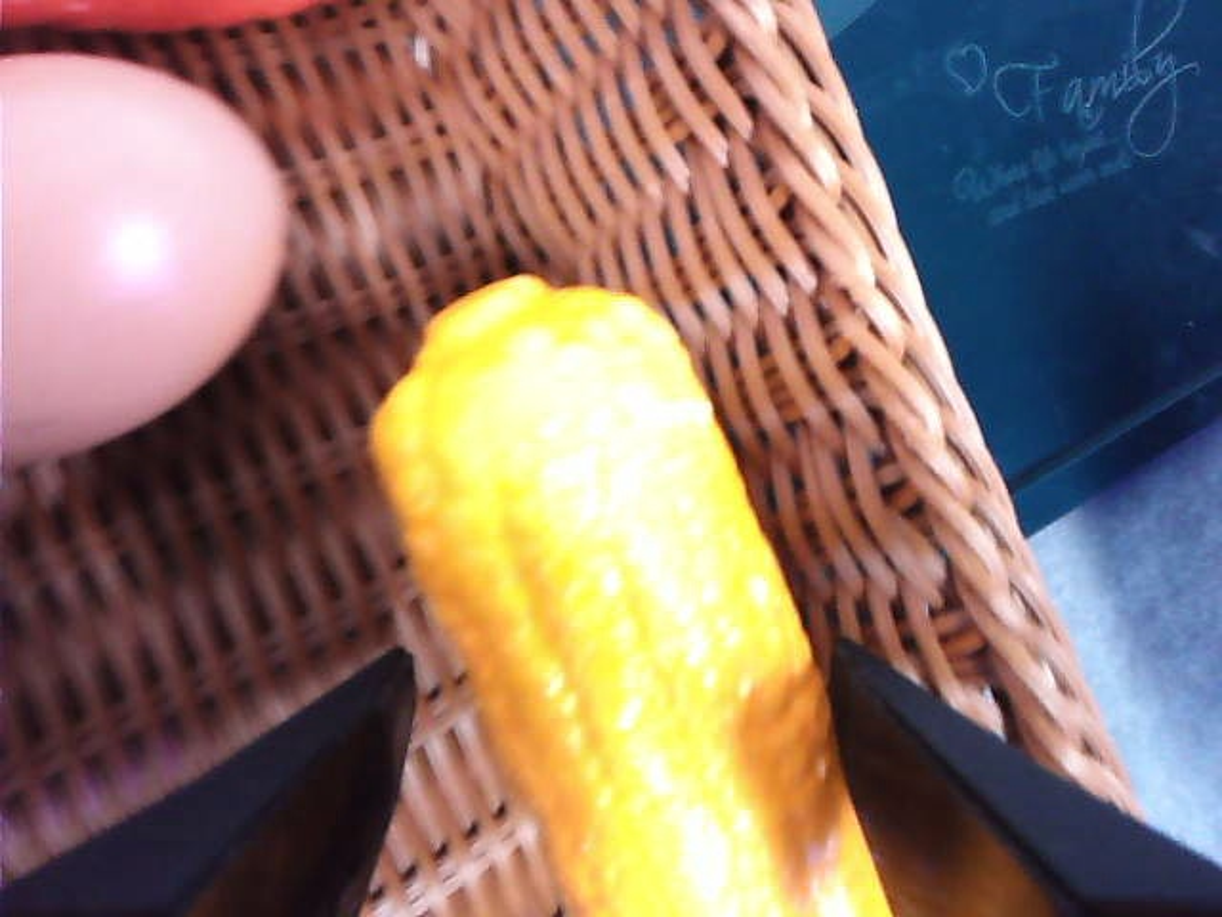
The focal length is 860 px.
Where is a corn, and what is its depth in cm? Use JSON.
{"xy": [611, 633], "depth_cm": 10.3}
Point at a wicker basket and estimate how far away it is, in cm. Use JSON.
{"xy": [821, 383], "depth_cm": 12.1}
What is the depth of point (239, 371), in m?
0.139
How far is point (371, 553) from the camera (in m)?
0.144
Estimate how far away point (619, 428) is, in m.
0.104
